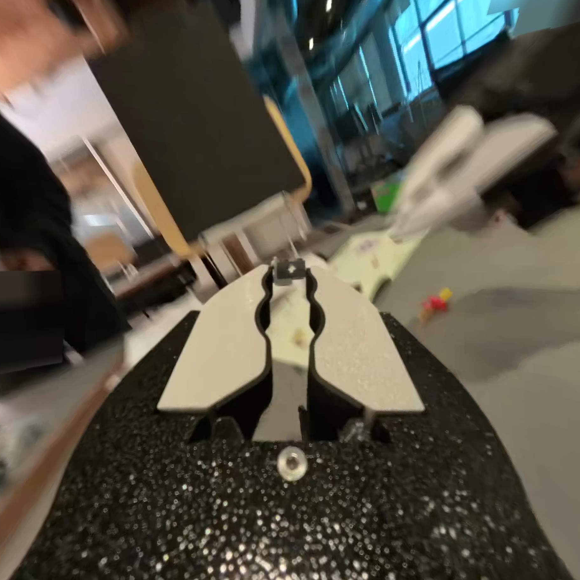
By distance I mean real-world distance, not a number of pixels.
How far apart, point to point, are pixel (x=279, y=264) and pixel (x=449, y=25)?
approximately 645.0 cm

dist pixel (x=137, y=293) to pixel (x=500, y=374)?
approximately 201.4 cm

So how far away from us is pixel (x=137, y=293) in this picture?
approximately 178.7 cm

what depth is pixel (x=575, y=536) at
approximately 11.9 cm

